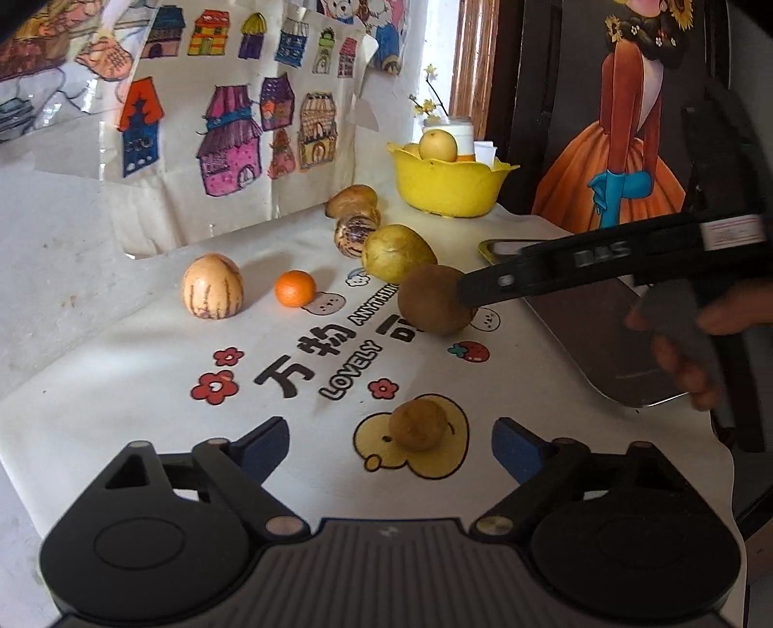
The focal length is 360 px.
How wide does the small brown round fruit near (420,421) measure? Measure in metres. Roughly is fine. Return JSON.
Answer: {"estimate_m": 0.03}
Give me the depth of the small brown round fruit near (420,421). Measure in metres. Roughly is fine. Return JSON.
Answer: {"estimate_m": 0.17}
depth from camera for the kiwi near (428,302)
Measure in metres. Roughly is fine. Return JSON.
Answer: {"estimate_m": 0.25}
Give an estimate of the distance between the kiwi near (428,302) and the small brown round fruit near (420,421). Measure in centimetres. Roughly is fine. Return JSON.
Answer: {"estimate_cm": 10}
